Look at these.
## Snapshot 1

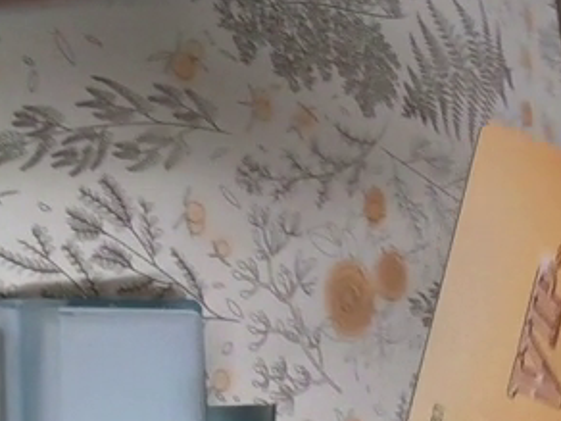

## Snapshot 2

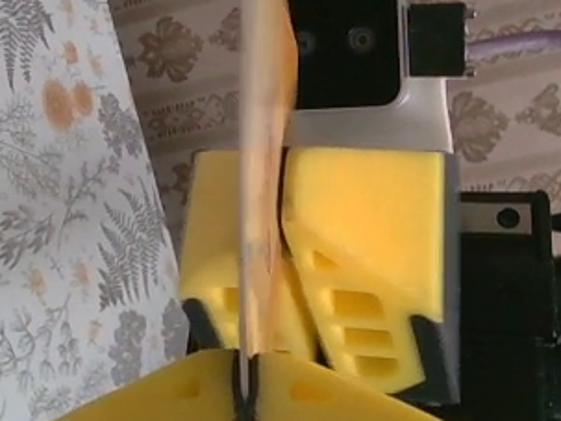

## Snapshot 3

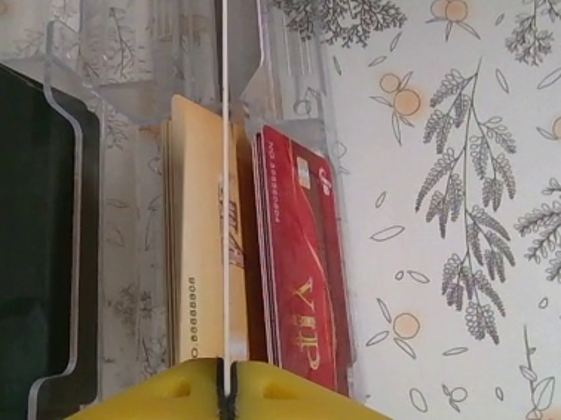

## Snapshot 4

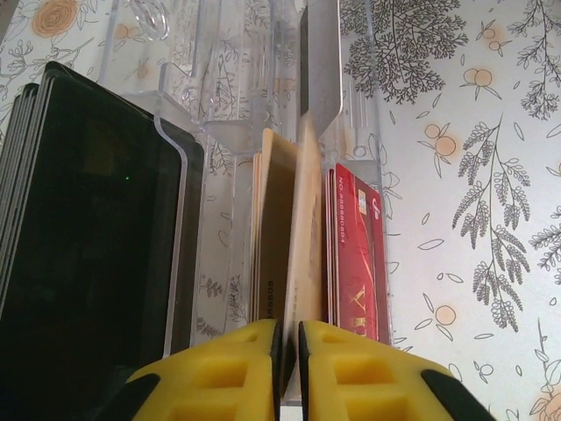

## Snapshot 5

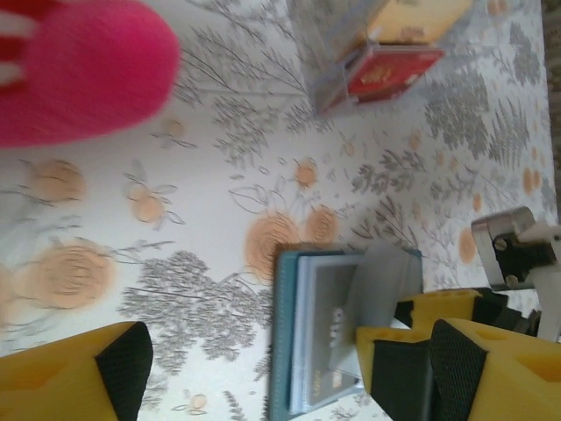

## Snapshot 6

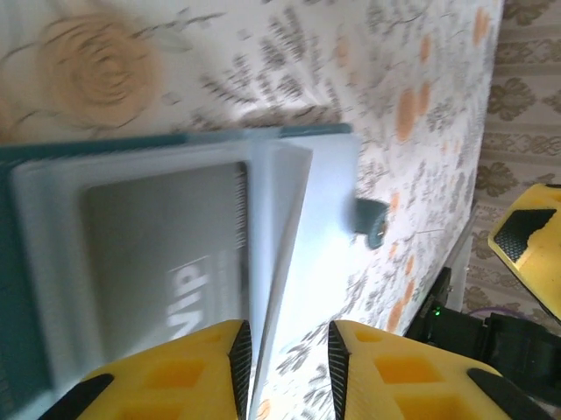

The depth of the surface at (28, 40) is 0.07 meters.
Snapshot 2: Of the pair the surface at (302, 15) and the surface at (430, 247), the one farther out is the surface at (302, 15).
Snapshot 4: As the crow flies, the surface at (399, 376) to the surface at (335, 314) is 0.06 meters.
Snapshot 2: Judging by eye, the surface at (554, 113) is 0.66 meters from the camera.
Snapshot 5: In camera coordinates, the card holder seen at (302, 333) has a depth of 0.21 meters.
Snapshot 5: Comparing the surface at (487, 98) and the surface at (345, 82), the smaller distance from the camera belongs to the surface at (345, 82).
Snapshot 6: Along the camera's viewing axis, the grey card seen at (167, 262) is 0.10 meters out.
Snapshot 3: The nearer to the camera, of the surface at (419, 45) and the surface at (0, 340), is the surface at (0, 340).
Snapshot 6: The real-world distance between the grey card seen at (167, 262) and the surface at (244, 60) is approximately 0.07 meters.
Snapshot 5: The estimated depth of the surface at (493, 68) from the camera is 0.43 meters.
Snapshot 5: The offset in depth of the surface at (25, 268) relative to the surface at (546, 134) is -0.43 meters.
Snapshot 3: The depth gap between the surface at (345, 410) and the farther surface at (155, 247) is 0.16 meters.
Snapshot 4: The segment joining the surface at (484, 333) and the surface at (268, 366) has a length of 0.14 meters.
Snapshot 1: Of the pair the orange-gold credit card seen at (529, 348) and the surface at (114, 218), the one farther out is the surface at (114, 218).
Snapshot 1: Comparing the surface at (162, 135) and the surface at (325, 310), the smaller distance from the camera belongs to the surface at (162, 135).
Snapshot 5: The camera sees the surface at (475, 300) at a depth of 0.23 meters.
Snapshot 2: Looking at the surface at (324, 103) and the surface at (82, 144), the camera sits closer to the surface at (324, 103).
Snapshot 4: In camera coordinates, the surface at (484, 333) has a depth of 0.16 meters.
